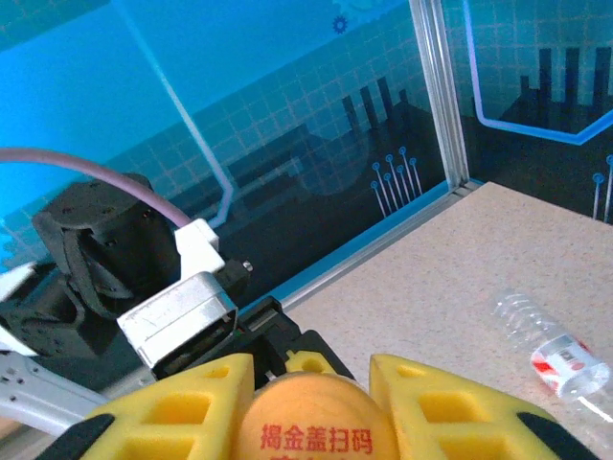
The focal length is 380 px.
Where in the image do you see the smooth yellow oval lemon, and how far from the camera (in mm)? This photo doesn't show any smooth yellow oval lemon.
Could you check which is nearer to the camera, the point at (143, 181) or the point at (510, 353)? Of the point at (143, 181) and the point at (510, 353), nearest the camera position is the point at (143, 181).
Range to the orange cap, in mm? The orange cap appears at a camera distance of 61 millimetres.
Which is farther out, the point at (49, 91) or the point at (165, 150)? Between the point at (165, 150) and the point at (49, 91), the one that lies farther from the camera is the point at (165, 150).
